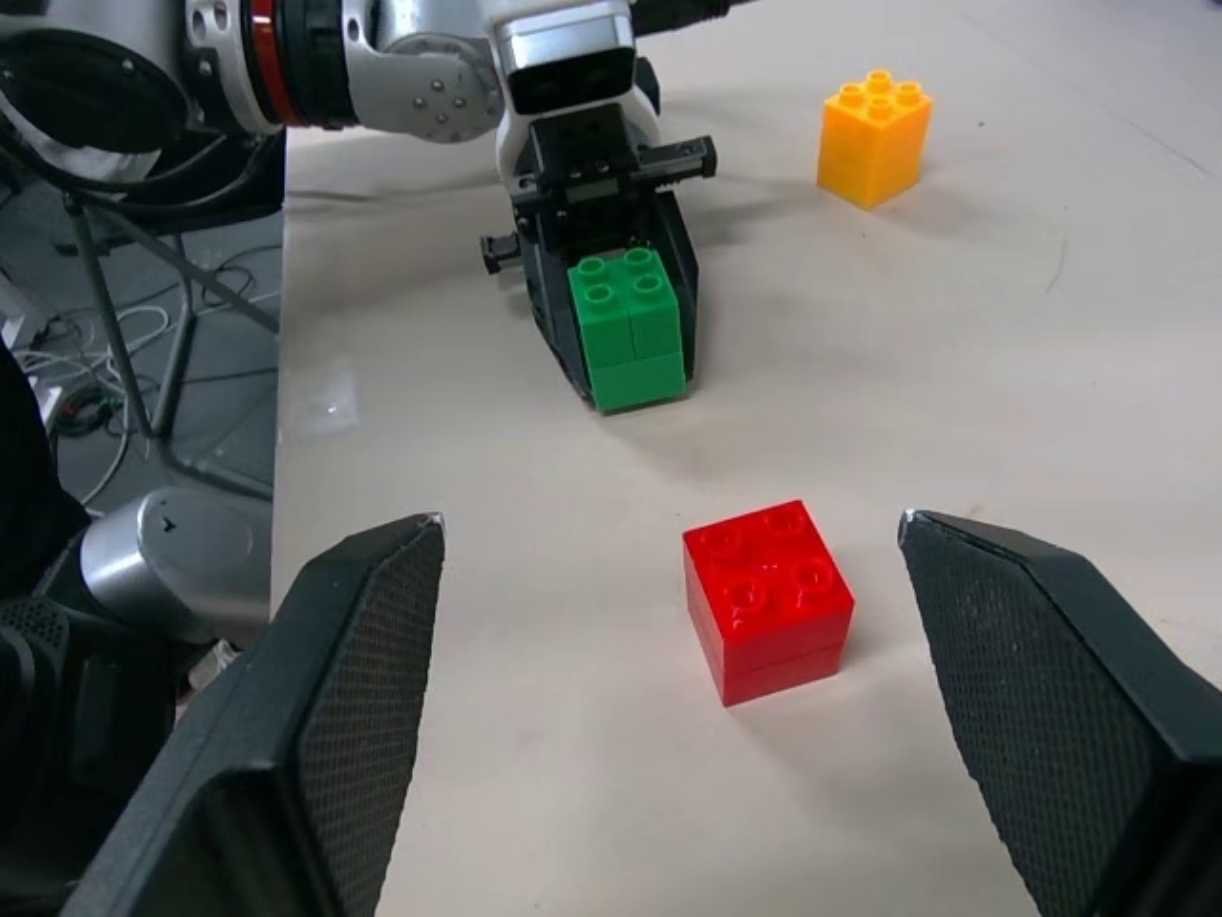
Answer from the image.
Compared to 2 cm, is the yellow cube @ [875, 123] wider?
yes
